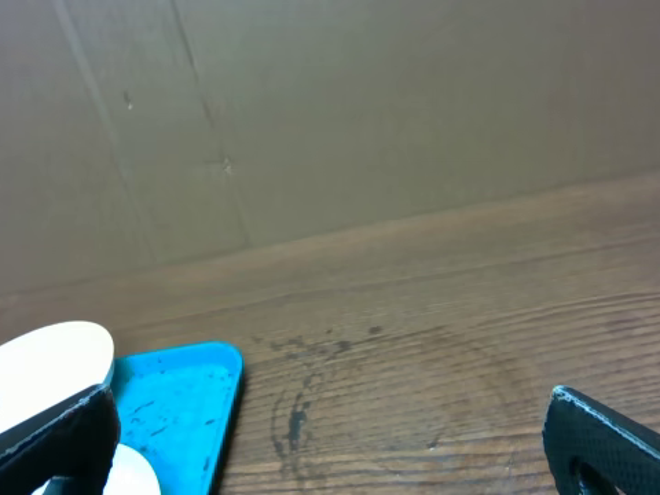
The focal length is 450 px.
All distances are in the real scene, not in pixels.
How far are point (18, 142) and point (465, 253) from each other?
1.954 feet

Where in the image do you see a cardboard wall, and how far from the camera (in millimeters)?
(333,112), 563 millimeters

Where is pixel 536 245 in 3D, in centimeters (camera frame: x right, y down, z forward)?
(22.4, -0.2, 48.3)

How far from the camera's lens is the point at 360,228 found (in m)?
0.621

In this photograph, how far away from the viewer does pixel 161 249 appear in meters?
0.657

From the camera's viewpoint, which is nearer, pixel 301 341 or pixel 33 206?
pixel 301 341

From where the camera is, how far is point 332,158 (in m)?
0.590

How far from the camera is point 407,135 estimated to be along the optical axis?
573mm

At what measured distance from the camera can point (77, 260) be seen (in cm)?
67.0

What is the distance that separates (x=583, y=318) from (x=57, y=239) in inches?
26.85

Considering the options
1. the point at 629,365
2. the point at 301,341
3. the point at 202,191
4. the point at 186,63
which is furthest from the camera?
the point at 202,191

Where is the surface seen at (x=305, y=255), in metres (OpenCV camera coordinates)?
(-0.032, 0.010, 0.588)

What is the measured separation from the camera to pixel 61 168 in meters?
0.607

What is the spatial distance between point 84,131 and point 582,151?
0.652m

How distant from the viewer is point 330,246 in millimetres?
593

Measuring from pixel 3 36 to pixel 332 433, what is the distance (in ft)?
1.953

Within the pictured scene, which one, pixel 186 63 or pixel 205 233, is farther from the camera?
pixel 205 233

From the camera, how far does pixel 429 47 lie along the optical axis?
1.727ft
